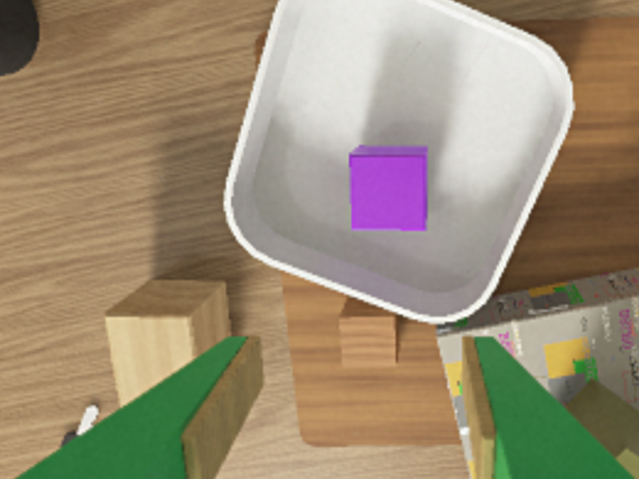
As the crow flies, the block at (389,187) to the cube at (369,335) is 7.6 cm.
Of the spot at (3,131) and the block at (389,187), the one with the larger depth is the spot at (3,131).
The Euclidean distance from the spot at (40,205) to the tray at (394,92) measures 18.9 cm.
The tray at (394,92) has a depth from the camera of 29.8 cm.
